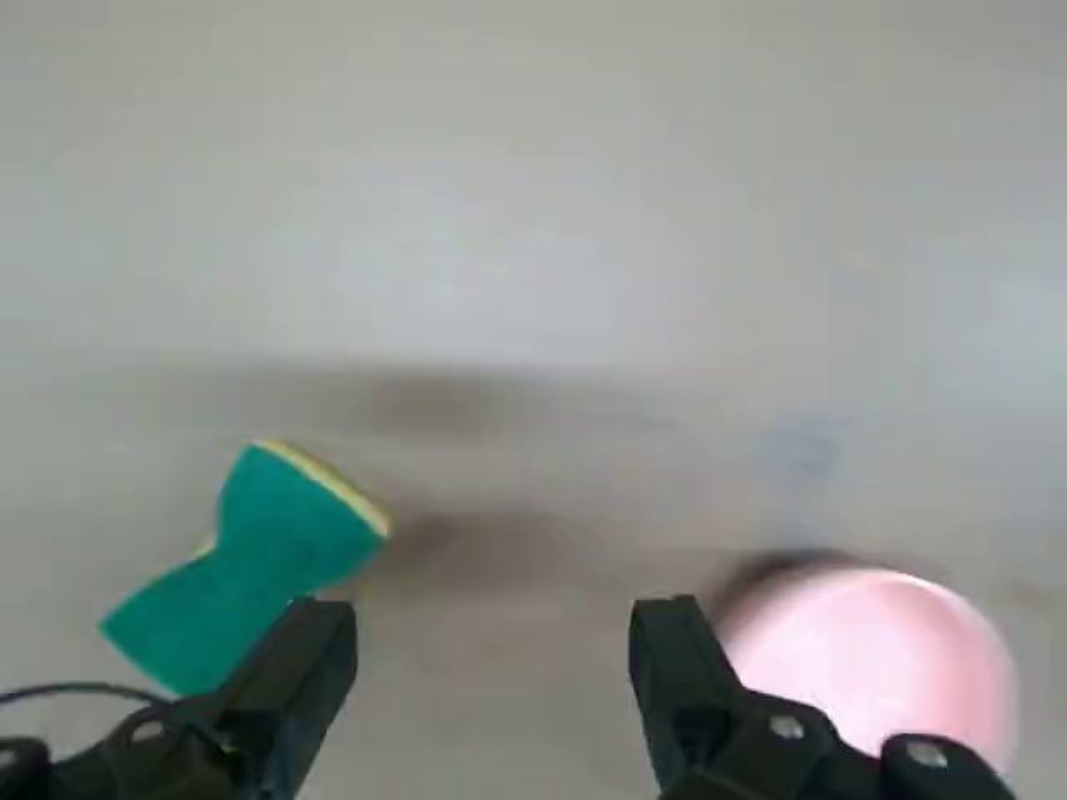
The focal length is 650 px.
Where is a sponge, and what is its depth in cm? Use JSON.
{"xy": [250, 560], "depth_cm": 28.1}
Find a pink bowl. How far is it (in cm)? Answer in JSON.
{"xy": [867, 660], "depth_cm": 32.4}
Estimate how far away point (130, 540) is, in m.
0.28
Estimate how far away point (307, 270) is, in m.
0.28
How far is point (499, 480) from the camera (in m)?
0.30
